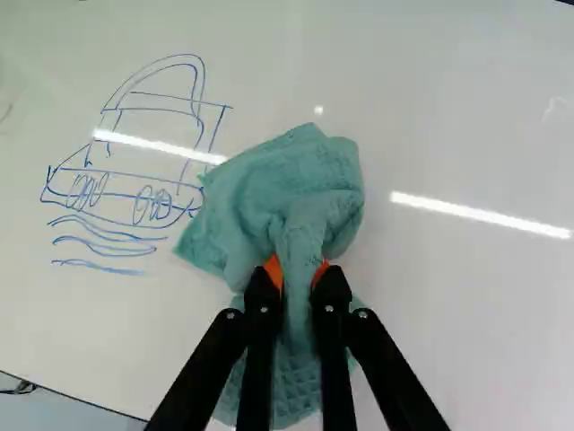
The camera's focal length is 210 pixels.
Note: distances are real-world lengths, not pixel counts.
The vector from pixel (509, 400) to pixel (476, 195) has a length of 19.2 cm.
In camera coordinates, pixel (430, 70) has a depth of 25.1 cm.
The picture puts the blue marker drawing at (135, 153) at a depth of 23.3 cm.
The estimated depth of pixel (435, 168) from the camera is 22.6 cm.
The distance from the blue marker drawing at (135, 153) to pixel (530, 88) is 46.8 cm.
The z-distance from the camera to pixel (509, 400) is 18.0 cm.
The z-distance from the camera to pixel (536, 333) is 19.2 cm.
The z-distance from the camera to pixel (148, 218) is 21.7 cm.
